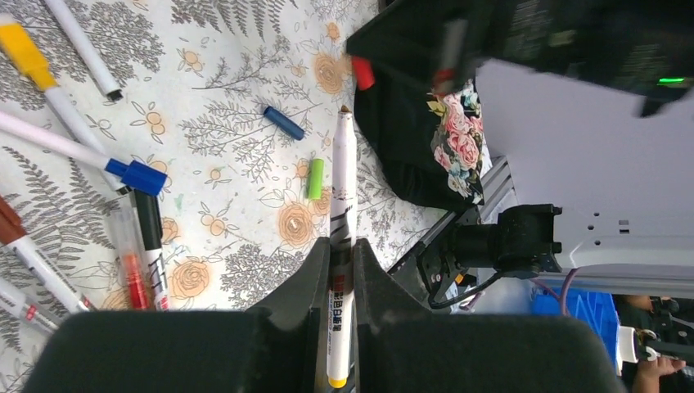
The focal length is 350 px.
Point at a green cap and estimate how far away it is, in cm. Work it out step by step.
Pixel: (317, 164)
Endpoints: (314, 199), (317, 158)
Apparent span = sqrt((317 - 314)^2 + (199 - 158)^2) = 41 px
True span: about 4.1 cm
Distance = focal length * true span / apparent span = 350 * 4.1 / 41 = 35.0 cm
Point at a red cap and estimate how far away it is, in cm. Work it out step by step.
Pixel: (362, 70)
Endpoints: (358, 57), (368, 88)
Apparent span = sqrt((368 - 358)^2 + (88 - 57)^2) = 33 px
True span: about 2.6 cm
Distance = focal length * true span / apparent span = 350 * 2.6 / 33 = 27.6 cm
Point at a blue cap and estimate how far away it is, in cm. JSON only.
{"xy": [141, 176], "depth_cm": 22.0}
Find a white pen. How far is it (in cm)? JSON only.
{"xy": [343, 201], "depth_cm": 12.3}
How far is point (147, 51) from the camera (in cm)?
25.2
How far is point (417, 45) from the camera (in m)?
0.241
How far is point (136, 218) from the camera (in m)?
0.228
